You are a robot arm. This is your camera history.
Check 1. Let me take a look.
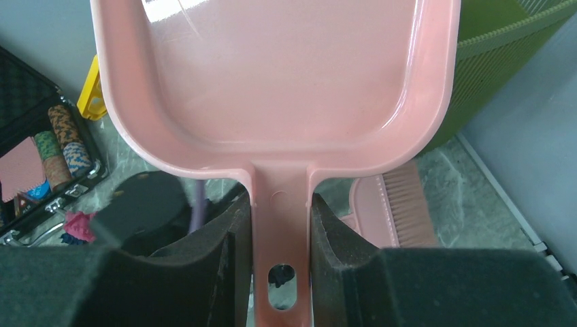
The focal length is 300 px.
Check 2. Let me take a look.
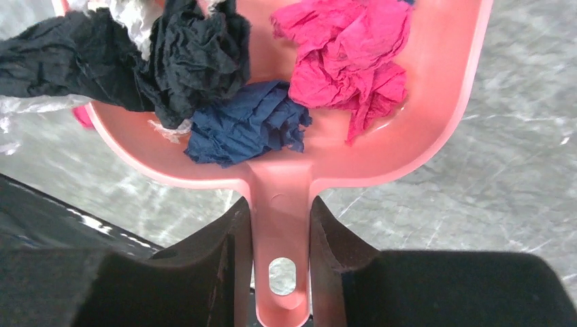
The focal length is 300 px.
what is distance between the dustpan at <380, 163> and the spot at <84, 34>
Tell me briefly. Estimated: 10.9 cm.
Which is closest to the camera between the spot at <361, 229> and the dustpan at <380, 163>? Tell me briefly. The nearer one is the dustpan at <380, 163>.
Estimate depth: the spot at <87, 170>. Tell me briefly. I'd estimate 30.6 cm.
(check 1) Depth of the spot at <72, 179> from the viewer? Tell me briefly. The spot at <72, 179> sits about 53.4 cm away.
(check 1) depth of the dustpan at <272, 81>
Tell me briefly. It's about 13.9 cm away.
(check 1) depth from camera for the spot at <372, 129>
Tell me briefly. Its depth is about 14.6 cm.
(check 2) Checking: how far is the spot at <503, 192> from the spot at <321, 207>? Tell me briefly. Somewhere around 25.2 cm.
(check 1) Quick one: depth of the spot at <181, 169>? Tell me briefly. Around 11.9 cm.
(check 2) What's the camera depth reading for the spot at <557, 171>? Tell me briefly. The depth is 27.4 cm.
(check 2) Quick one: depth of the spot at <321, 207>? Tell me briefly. Its depth is about 11.9 cm.
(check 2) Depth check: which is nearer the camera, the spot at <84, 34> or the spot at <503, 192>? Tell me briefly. The spot at <84, 34> sits closer.
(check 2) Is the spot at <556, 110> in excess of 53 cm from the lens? no
